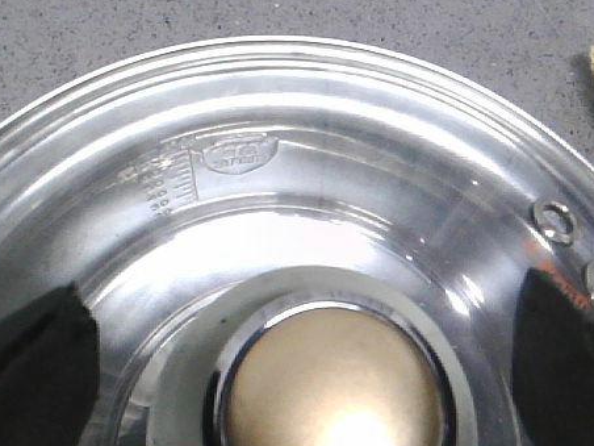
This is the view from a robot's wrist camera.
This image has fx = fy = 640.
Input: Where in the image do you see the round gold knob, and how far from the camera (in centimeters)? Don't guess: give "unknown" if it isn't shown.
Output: <337, 420>, 11.3 cm
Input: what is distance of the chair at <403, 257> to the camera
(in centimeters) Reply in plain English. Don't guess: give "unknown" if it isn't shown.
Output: unknown
